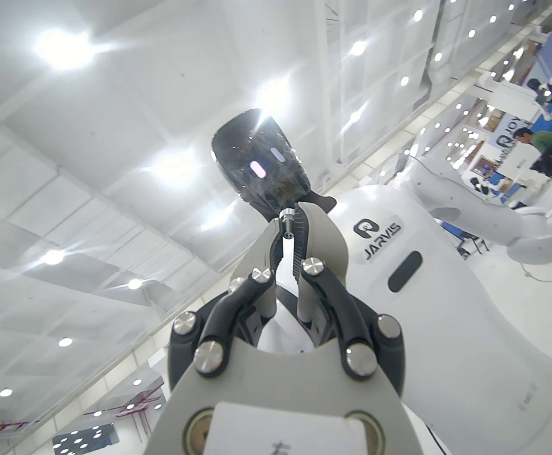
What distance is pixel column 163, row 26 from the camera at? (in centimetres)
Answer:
It's about 224.6 cm away.
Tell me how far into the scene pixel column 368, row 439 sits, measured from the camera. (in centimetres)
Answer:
Roughly 4.3 cm.
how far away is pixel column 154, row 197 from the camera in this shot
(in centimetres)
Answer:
I'd estimate 342.3 cm.
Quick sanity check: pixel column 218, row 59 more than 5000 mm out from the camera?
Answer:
no
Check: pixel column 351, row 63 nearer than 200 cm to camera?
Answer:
no
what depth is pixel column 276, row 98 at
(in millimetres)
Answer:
Maybe 3472 mm.
